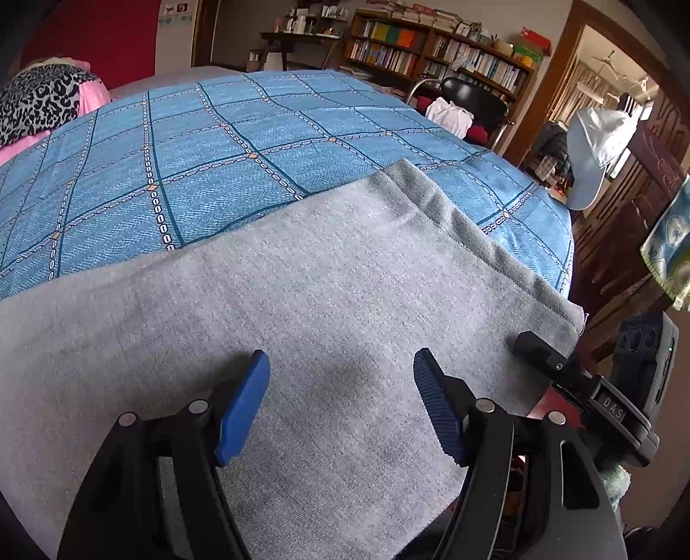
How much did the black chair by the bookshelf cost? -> I can't tell the chair's price from this photo.
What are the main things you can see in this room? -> Bed, grey fabric, bookshelf, chairs, white cap, gripper
Identify whichever of the point at x=475, y=219 and the point at x=168, y=113 lies farther from the camera. -> the point at x=168, y=113
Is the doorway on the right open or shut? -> It's open, with another room visible through it.
How much distance lies between the blue patterned cloth at x=207, y=142 and the black chair at x=470, y=99, point to point? Measure in cm. -> approximately 153.0 cm
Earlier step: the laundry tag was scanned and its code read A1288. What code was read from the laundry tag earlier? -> A1288
Let me know the depth of the grey pants at x=276, y=310. Measure in cm. -> approximately 14.2 cm
The black chair at x=470, y=99 or the blue patterned cloth at x=207, y=142, which one's closer? -> the blue patterned cloth
